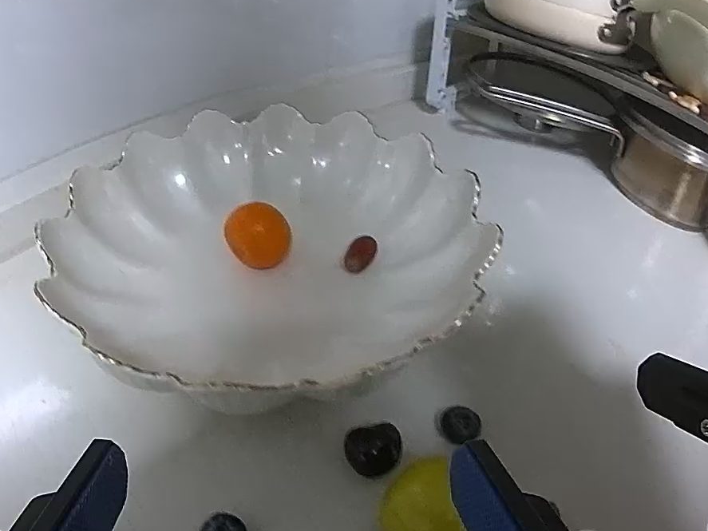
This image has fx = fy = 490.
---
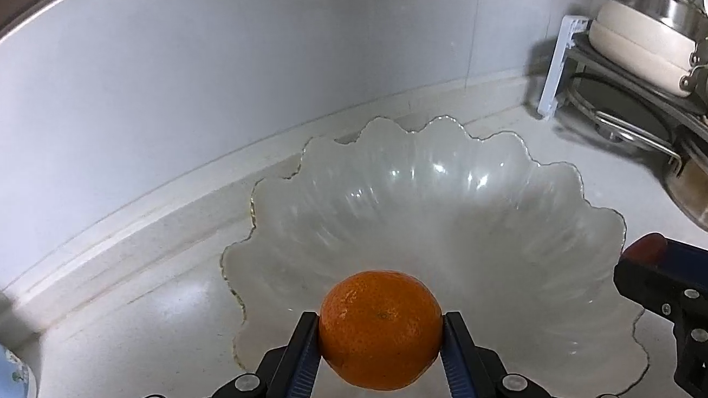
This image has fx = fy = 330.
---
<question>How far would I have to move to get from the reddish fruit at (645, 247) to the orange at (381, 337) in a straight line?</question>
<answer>0.133 m</answer>
